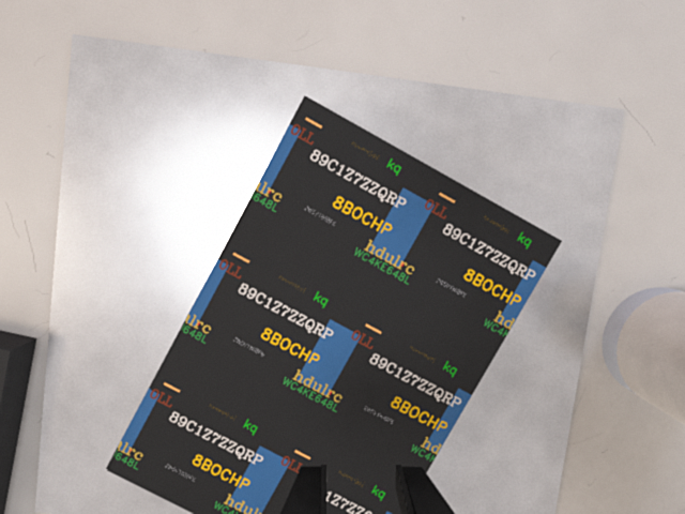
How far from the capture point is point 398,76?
0.272m

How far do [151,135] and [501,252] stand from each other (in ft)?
0.569

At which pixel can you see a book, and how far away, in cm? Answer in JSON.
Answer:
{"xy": [333, 329], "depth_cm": 24.5}

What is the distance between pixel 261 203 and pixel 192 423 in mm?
102

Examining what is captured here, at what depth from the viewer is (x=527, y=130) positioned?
273mm

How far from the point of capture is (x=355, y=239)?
241 millimetres

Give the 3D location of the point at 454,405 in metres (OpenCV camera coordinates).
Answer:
(0.050, 0.066, 0.250)

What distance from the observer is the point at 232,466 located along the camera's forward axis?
0.250 m

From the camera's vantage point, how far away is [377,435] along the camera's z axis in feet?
0.821

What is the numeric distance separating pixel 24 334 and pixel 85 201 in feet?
0.246

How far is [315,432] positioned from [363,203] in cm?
10.4

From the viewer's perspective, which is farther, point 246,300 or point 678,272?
point 678,272

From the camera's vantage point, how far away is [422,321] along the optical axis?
0.806 ft

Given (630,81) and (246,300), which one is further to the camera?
(630,81)

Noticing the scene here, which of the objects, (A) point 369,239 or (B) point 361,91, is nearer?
(A) point 369,239

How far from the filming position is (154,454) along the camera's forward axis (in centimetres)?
24.9

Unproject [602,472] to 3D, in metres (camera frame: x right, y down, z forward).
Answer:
(0.137, 0.114, 0.295)

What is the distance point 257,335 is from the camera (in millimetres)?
244
